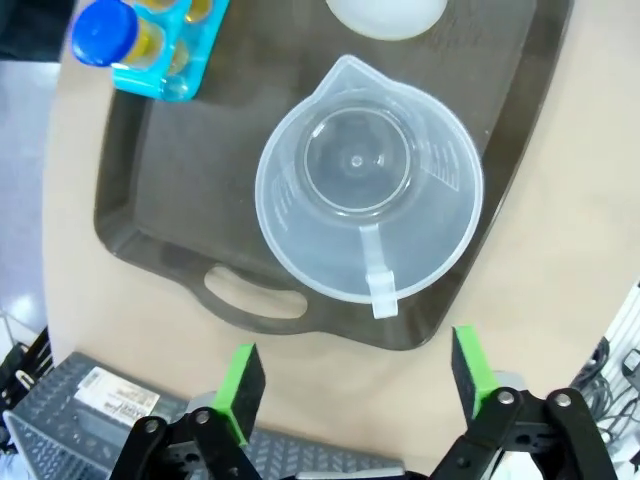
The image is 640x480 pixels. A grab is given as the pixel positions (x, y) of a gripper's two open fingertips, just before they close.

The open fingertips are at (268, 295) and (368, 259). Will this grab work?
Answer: No

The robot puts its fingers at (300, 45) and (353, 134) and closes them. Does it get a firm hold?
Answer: Yes

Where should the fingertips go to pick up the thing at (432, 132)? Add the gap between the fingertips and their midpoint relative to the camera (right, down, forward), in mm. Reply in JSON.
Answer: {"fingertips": [[234, 211], [326, 170]], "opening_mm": 51, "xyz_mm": [-22, -27, 176]}

